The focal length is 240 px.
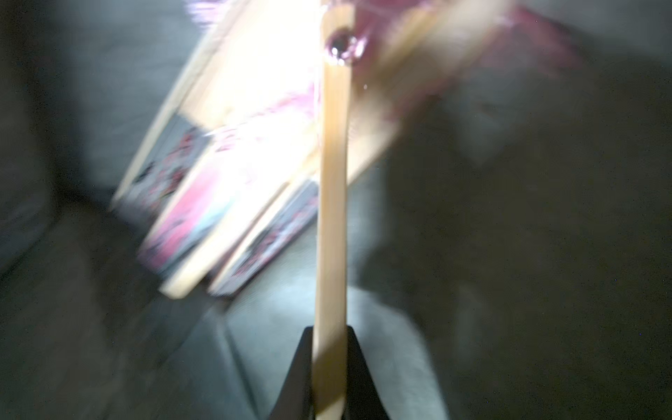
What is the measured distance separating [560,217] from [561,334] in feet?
0.148

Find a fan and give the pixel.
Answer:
(332, 181)

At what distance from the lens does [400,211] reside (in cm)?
12.3

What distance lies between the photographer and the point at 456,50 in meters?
0.103

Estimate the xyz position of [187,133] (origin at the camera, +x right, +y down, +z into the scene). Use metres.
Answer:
(-0.086, -0.041, 0.141)

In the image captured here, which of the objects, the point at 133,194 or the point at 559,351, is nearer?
the point at 559,351

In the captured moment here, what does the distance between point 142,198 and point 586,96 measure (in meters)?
0.247

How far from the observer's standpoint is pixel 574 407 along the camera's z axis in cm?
9.6

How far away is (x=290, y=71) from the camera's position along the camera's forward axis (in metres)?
0.117

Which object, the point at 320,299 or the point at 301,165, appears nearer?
the point at 320,299

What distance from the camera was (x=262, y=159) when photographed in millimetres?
131

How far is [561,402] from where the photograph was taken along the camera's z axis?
3.86 inches

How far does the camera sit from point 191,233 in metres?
0.156

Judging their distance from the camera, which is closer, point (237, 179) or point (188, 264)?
point (237, 179)

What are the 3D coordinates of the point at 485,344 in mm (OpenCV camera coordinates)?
(72, 60, 109)

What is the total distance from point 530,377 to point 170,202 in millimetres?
212

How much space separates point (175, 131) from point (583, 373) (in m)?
0.228

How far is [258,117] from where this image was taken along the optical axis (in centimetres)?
12.7
